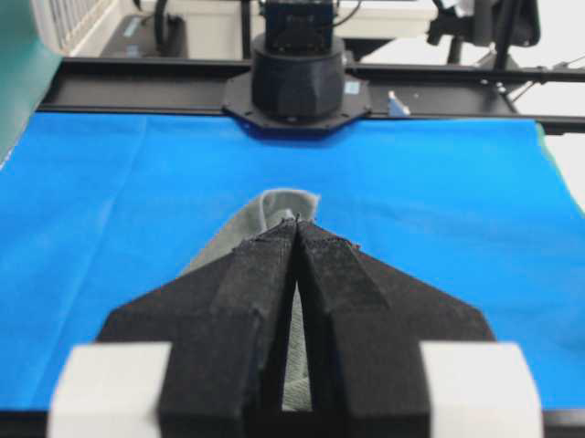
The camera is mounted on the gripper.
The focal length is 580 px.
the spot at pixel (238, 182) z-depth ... 68.1 cm
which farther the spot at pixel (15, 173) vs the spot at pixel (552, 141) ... the spot at pixel (552, 141)
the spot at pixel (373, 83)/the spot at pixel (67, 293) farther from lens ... the spot at pixel (373, 83)
